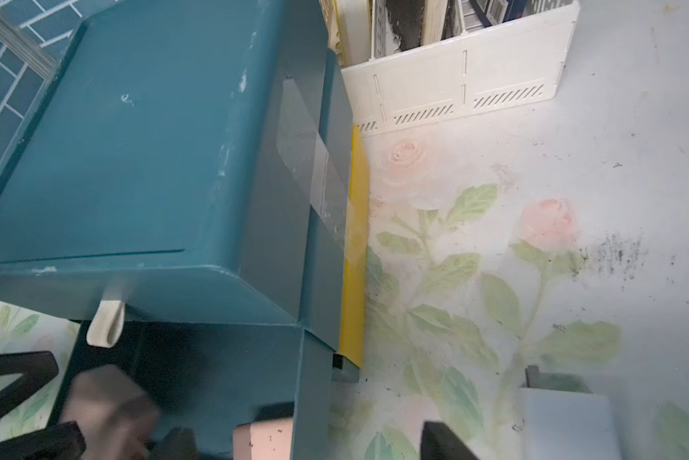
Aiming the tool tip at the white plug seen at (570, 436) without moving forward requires 17.2 cm to the right and 11.0 cm down.
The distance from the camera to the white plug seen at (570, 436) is 21.4 cm.
